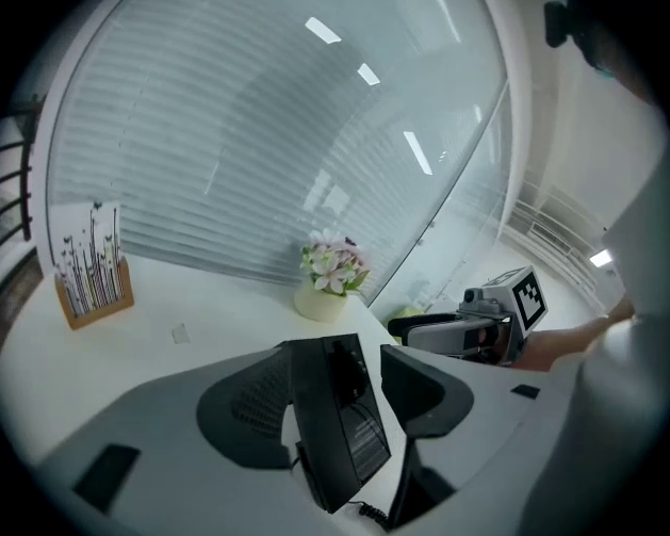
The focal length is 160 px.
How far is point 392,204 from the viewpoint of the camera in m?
0.48

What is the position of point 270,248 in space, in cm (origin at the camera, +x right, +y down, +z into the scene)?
(-15.8, -4.7, 37.4)

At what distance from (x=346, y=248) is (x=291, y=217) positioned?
147mm

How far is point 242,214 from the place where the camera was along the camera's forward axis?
11.65 inches

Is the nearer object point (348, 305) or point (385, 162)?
point (385, 162)

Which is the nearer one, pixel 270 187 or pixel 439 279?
pixel 270 187

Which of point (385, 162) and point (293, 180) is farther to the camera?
point (385, 162)

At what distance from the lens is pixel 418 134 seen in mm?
362

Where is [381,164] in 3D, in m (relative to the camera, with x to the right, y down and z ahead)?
(0.125, -0.279, 0.379)

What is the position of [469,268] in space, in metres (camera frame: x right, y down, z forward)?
(1.904, 0.001, 1.885)

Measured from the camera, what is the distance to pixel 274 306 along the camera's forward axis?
346 mm

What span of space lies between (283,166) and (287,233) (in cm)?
15.2

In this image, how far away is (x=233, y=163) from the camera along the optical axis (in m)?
0.23

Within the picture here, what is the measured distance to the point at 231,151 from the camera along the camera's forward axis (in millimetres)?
218

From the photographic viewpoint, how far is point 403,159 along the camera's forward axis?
0.40m

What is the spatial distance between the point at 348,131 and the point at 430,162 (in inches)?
13.66

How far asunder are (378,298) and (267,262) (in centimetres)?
57.3

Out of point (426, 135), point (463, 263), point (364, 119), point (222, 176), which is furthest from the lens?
point (463, 263)

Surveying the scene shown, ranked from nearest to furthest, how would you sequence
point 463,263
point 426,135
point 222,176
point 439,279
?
point 222,176
point 426,135
point 439,279
point 463,263

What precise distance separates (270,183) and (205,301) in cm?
25.7

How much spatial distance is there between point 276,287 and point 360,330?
0.27 meters

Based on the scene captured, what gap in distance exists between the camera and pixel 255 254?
361mm

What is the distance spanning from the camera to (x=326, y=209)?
0.39m
